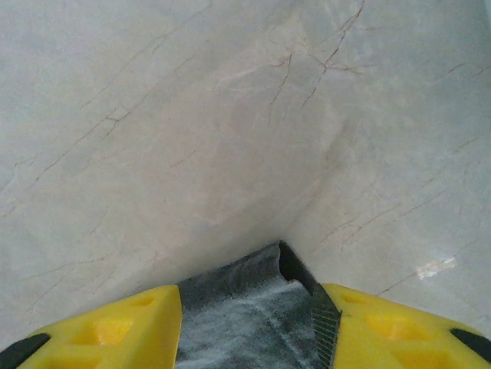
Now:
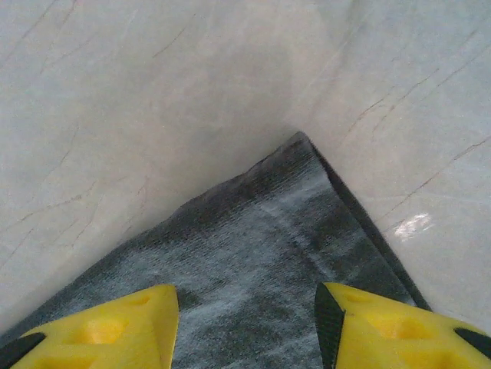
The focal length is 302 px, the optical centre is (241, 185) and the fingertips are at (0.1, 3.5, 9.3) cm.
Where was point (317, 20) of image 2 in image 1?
[302, 156]
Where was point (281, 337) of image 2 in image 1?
out of view
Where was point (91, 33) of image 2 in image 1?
[126, 145]
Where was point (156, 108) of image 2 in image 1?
[169, 204]
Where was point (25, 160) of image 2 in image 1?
[65, 226]
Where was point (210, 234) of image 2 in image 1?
[197, 313]
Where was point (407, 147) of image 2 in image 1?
[371, 260]
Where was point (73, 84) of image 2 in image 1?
[108, 178]
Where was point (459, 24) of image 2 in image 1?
[419, 172]
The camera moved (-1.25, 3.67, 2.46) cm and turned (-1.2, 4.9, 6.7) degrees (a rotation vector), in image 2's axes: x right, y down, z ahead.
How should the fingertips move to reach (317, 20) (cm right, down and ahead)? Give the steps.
Same point in image 1: (302, 156)
Lens distortion: small
With the camera's turn undone = (302, 156) rotated by (1.2, -4.9, -6.7) degrees = (272, 145)
Shift in y = 145 − 20 = 125 px
Pixels from centre = 145 − 185 = -40 px
Depth = (focal length × move down − pixels from centre × move ahead) / shift = (302 × 3.67 − (-40) × 2.46) / 125 = (1108.34 − (-98.4)) / 125 = 1206.74 / 125 = 9.7 cm
Right of the camera = (x − centre x) × depth / focal length = (317 − 241) × 9.7 / 302 = 2.4 cm
Down from the camera = (y − centre y) × depth / focal length = (20 − 185) × 9.7 / 302 = -5.3 cm
From the fingertips = (right, down, depth) − fingertips = (2.4, -5.3, 9.7) − (0.1, 3.5, 9.3) = (2.3, -8.8, 0.4) cm
Between the fingers? no
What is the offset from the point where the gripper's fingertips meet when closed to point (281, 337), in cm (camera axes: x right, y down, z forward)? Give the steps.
Same point in image 1: out of view, so can't triangulate
Depth ≈ 12.8 cm
Right of the camera = (x − centre x) × depth / focal length = (281 − 241) × 12.8 / 302 = 1.7 cm
Down from the camera = (y − centre y) × depth / focal length = (337 − 185) × 12.8 / 302 = 6.4 cm
From the fingertips = (right, down, depth) − fingertips = (1.7, 6.4, 12.8) − (0.1, 3.5, 9.3) = (1.6, 2.9, 3.5) cm
Between the fingers? no
